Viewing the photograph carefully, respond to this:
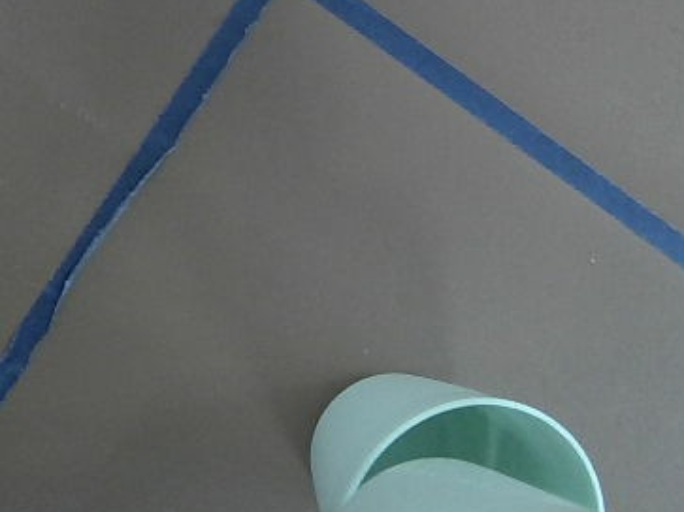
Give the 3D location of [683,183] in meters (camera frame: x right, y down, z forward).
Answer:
(0.127, -0.027, 0.339)

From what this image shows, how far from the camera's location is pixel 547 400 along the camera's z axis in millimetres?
333

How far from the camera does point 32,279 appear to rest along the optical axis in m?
0.285

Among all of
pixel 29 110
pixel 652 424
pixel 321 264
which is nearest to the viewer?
pixel 29 110

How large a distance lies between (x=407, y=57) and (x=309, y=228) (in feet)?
0.227

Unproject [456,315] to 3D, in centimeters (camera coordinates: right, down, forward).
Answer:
(4.1, 2.2, 32.1)

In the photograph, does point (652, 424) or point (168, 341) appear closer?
point (168, 341)

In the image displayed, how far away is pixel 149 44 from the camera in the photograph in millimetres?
288

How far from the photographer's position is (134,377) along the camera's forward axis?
0.296 metres

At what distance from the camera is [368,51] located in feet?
1.002

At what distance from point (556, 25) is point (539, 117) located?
0.033m

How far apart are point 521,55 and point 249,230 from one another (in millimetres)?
116

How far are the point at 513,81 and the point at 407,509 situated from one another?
173mm

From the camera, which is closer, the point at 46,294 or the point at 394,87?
the point at 46,294

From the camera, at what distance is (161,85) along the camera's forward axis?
0.290m

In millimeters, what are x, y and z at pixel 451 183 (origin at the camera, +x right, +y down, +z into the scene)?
(39, -26, 317)

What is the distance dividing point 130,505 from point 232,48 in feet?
0.530

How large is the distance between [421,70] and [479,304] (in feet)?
0.284

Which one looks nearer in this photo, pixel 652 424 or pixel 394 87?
pixel 394 87

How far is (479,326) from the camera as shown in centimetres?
32.4

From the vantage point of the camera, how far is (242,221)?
0.300 m

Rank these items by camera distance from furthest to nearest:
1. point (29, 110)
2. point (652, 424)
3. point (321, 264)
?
point (652, 424) > point (321, 264) > point (29, 110)

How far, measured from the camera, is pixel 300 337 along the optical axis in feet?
1.012
